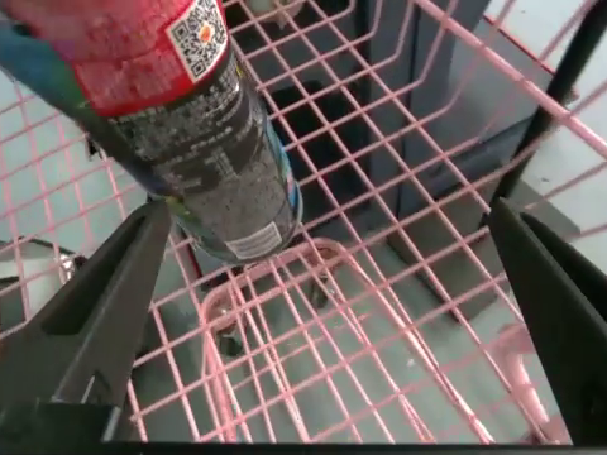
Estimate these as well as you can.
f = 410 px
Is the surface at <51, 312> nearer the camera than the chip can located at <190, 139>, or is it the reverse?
In the comparison between the surface at <51, 312> and the chip can located at <190, 139>, the closer to the camera is the surface at <51, 312>.
